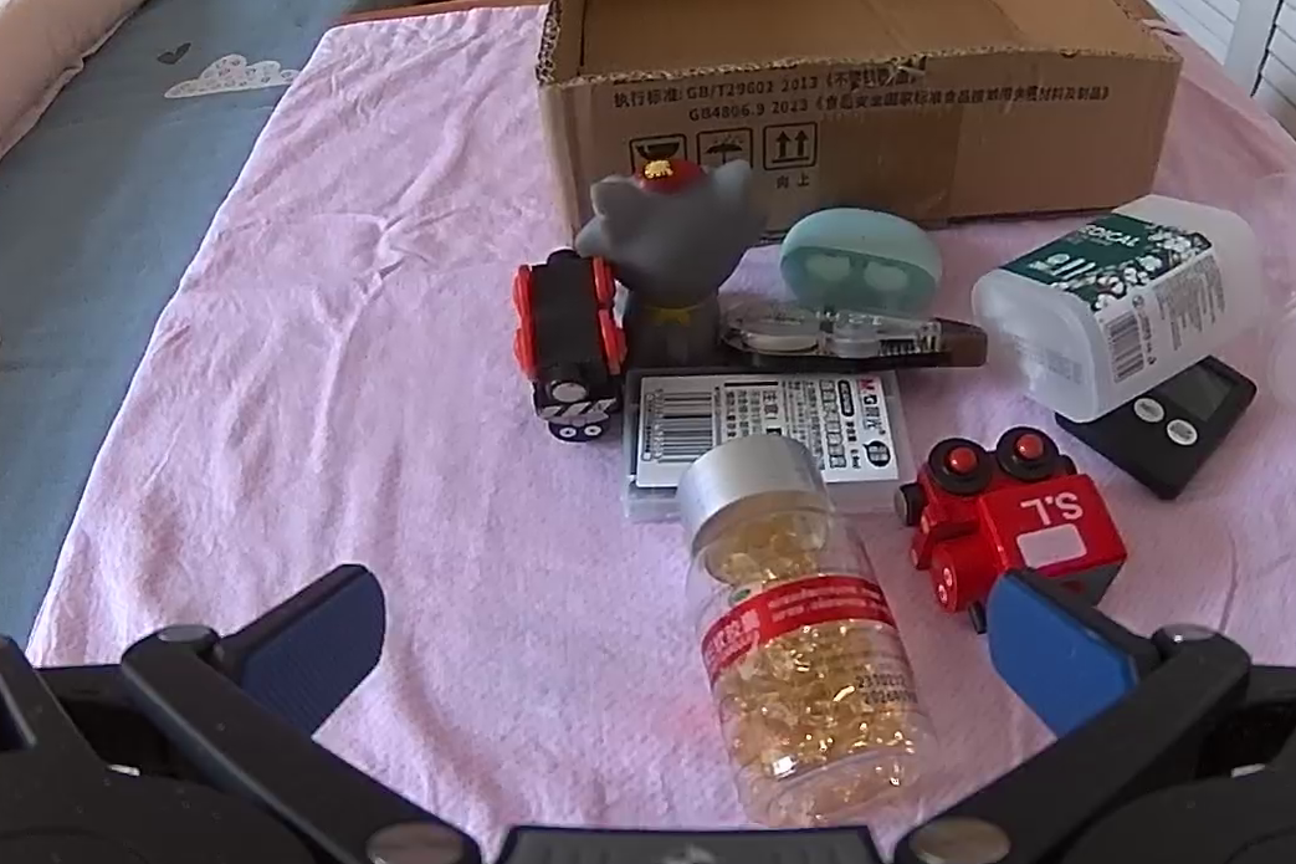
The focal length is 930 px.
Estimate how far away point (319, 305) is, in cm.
34.3
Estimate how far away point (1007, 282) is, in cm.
27.9
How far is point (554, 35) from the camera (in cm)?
34.0
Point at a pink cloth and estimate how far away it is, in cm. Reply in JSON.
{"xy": [328, 403], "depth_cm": 30.6}
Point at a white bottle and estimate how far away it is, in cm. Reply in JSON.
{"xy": [1122, 302], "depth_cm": 24.7}
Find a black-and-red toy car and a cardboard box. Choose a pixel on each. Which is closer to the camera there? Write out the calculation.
Black-and-red toy car: pixel (570, 347), depth: about 26.0 cm
Cardboard box: pixel (963, 90), depth: about 31.6 cm
Compare the depths: 26.0 < 31.6
Answer: black-and-red toy car
